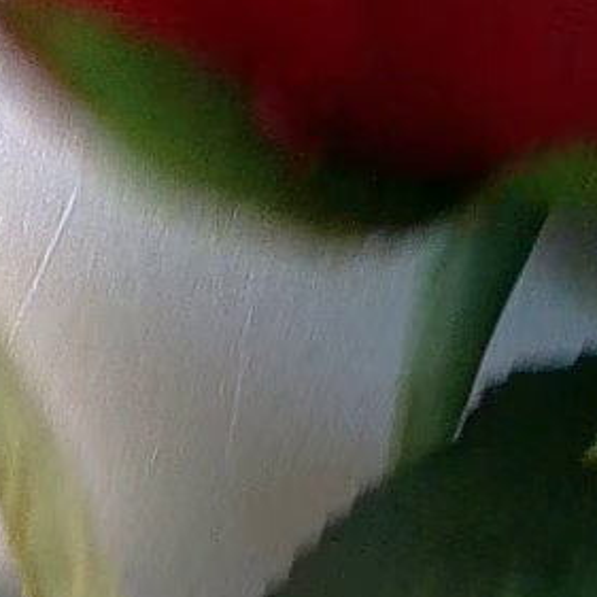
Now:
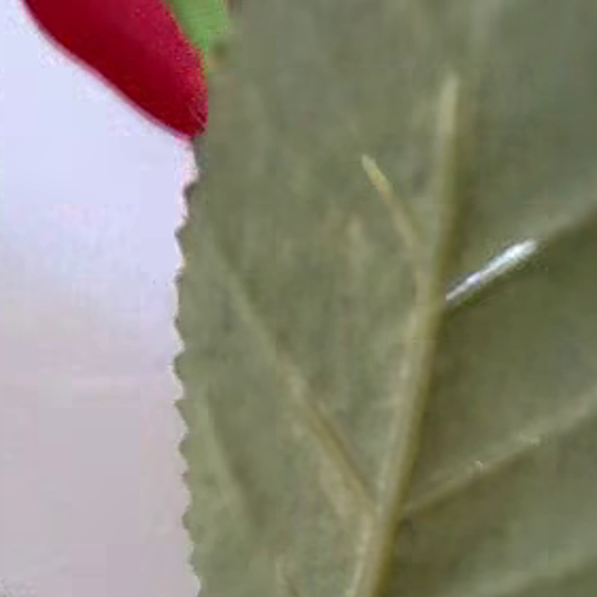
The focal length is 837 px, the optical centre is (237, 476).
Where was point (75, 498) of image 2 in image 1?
out of view
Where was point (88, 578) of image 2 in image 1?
out of view
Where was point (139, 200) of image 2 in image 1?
out of view
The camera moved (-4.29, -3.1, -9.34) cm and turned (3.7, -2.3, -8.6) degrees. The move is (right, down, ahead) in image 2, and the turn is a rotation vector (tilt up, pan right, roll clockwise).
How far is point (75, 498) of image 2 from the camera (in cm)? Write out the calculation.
In image 1: out of view, so can't triangulate
Depth by eye ≈ 19.6 cm
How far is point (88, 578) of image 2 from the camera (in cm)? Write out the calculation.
In image 1: out of view, so can't triangulate
Depth by eye ≈ 19.9 cm
